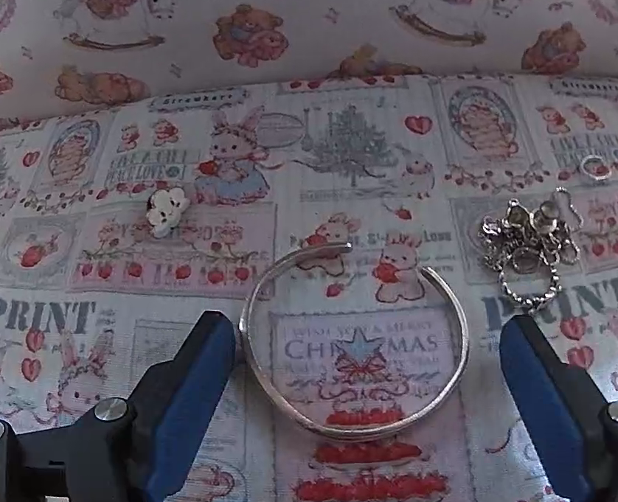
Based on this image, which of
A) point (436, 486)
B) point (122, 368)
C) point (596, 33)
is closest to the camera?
point (436, 486)

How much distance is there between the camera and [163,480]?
6.9 centimetres

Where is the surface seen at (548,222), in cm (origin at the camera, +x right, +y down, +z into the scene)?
(8.1, -0.8, 13.9)

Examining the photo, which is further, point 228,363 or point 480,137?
point 480,137

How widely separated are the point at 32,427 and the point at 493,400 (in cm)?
14.2

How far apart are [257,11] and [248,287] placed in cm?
10.0

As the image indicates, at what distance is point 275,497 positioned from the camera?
10.8 centimetres

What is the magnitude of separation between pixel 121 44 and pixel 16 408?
142 mm

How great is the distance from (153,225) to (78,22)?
0.291 ft

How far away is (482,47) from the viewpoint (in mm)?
164

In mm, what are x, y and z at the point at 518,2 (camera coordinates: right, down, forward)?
(79, -95, 142)

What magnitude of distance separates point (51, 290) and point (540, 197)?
17.7 centimetres

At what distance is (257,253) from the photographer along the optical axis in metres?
0.14

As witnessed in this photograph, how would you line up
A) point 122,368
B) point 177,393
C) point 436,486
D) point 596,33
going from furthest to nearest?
point 596,33 > point 122,368 > point 436,486 > point 177,393

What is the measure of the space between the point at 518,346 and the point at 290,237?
78 millimetres

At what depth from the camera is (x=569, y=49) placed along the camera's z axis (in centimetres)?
15.9

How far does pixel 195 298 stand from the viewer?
0.452 ft

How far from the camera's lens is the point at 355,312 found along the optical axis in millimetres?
133

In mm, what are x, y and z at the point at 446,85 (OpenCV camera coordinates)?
(56, -68, 171)

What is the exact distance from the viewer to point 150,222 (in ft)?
0.48

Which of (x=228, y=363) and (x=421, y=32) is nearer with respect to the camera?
(x=228, y=363)

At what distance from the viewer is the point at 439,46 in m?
0.17

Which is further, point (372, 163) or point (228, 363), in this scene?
point (372, 163)
